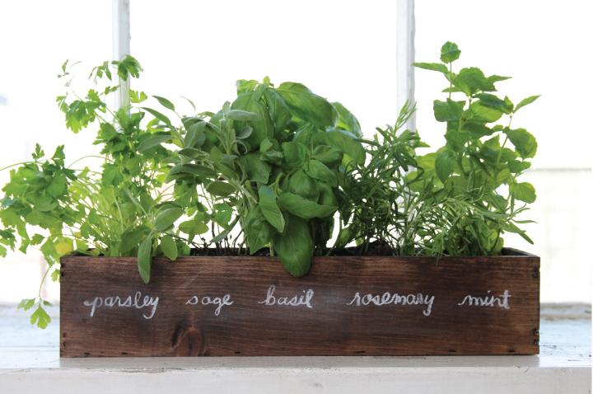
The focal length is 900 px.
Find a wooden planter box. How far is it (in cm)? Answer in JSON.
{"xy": [301, 308], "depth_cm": 106.5}
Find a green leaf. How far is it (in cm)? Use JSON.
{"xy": [295, 246], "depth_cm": 104.0}
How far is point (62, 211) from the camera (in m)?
1.100
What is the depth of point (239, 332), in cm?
106.9
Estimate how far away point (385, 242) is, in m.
1.148
